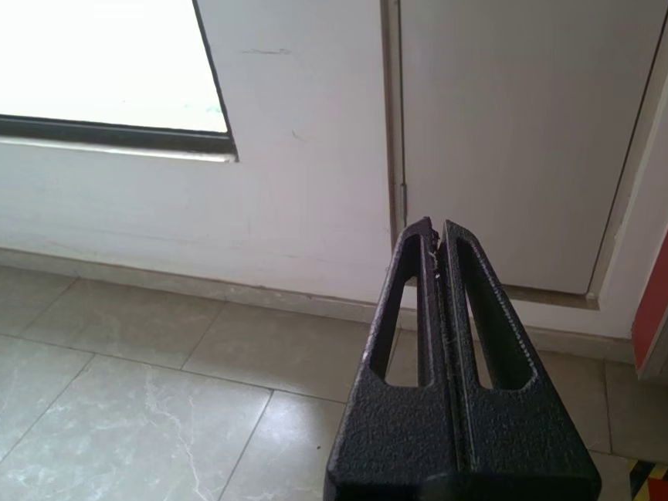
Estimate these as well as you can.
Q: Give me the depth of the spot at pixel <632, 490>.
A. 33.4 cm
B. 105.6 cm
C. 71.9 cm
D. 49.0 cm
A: B. 105.6 cm
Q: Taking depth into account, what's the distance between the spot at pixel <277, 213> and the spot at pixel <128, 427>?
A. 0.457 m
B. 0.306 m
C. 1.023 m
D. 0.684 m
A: D. 0.684 m
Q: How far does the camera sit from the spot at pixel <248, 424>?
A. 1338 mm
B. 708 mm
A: A. 1338 mm
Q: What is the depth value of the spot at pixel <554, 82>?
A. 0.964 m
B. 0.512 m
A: A. 0.964 m
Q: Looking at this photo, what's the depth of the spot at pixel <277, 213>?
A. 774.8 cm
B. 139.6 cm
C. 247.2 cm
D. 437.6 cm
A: B. 139.6 cm
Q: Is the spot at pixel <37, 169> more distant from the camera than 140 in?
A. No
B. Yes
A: A. No
